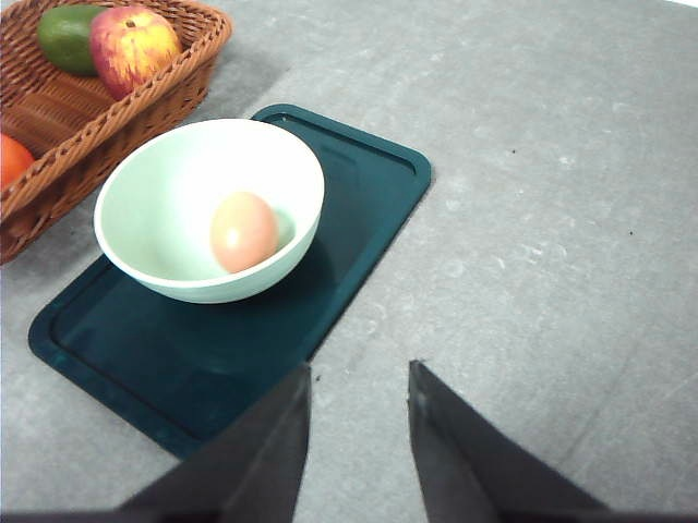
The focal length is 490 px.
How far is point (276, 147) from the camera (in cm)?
31.8
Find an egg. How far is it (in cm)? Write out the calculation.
Position in the image: (243, 223)
Endpoints: (211, 242), (275, 216)
Size in pixels = √((275 − 211)² + (242 − 216)²) = 69 px
Real size ≈ 4.2 cm
Distance = focal length × real size / size in pixels = 490 × 4.2 / 69 = 29.8 cm
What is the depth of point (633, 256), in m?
0.336
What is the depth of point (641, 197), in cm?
36.6
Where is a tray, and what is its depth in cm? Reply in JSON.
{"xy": [178, 367], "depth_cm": 29.3}
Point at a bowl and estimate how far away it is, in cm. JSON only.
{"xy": [158, 201], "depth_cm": 32.0}
